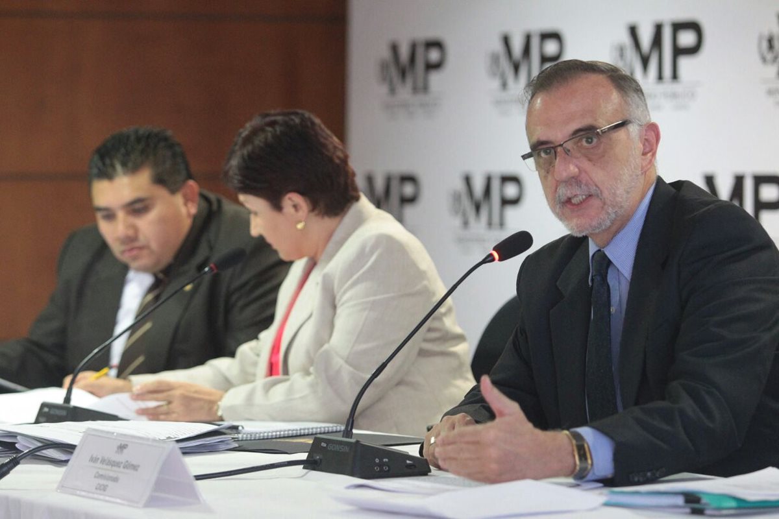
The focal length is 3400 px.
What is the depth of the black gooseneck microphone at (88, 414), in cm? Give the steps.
Edges: (229, 251), (73, 422)
Real size parallel to the image plane ≈ 30.4 cm
Size in the image = √((229 − 73)² + (422 − 251)²) = 231 px
Depth = focal length × real size / size in the image = 3400 × 30.4 / 231 = 447.4 cm
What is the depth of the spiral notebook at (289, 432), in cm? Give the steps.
Edges: (235, 434), (343, 426)
Real size parallel to the image plane ≈ 13.8 cm
Size in the image = √((343 − 235)² + (434 − 426)²) = 108 px
Depth = focal length × real size / size in the image = 3400 × 13.8 / 108 = 434.4 cm
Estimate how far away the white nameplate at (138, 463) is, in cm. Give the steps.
Edges: (61, 477), (202, 500)
Real size parallel to the image plane ≈ 16.1 cm
Size in the image = √((202 − 61)² + (500 − 477)²) = 143 px
Depth = focal length × real size / size in the image = 3400 × 16.1 / 143 = 382.8 cm
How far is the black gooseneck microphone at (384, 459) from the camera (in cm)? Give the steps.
Edges: (528, 231), (318, 471)
Real size parallel to the image plane ≈ 36.9 cm
Size in the image = √((528 − 318)² + (471 − 231)²) = 319 px
Depth = focal length × real size / size in the image = 3400 × 36.9 / 319 = 393.3 cm
